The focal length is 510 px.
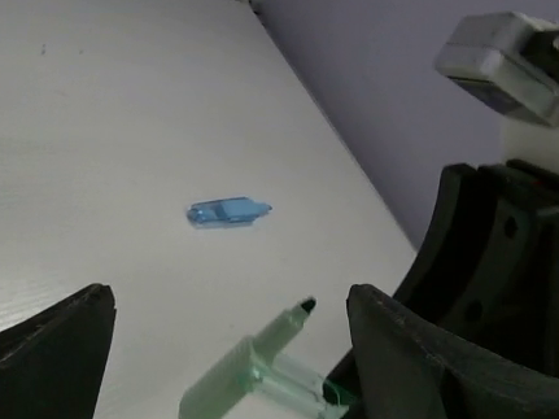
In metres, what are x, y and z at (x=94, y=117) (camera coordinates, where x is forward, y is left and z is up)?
(0.466, 0.173, 0.085)

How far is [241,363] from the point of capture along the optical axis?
0.669ft

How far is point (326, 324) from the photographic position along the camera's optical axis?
1.685 feet

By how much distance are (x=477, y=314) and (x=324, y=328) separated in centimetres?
33.0

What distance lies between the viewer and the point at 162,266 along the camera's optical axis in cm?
41.5

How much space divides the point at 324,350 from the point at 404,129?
1.468ft

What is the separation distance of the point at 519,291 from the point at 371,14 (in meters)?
0.740

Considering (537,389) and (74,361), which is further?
(74,361)

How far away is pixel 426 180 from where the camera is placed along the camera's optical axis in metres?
0.805

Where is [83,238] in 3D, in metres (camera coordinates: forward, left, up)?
(0.378, 0.150, -0.022)

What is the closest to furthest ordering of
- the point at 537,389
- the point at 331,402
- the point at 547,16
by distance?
the point at 537,389, the point at 331,402, the point at 547,16

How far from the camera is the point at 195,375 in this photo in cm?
37.2

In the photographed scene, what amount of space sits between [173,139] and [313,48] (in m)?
0.464

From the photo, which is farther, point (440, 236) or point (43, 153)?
point (43, 153)

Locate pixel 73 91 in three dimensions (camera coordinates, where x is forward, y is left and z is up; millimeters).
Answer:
(467, 193, 110)

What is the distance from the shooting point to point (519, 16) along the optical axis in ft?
0.577

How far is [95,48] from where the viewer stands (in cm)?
52.8

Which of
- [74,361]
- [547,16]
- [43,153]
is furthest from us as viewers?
[547,16]

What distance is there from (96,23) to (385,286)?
1.496ft

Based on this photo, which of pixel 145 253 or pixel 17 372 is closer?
pixel 17 372

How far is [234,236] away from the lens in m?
0.499

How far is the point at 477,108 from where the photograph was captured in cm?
75.1

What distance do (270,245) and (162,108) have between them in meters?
0.187
